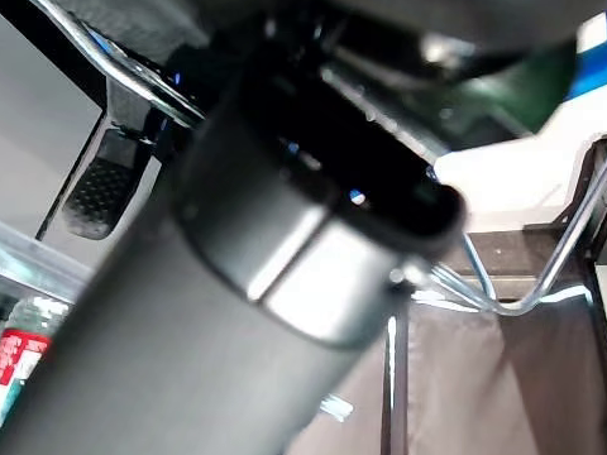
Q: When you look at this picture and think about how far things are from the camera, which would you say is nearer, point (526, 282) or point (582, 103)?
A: Point (582, 103)
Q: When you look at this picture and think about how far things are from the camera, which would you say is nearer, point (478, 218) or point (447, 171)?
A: Point (447, 171)
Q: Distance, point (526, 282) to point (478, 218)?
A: About 0.221 meters
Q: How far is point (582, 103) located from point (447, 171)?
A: About 0.299 meters
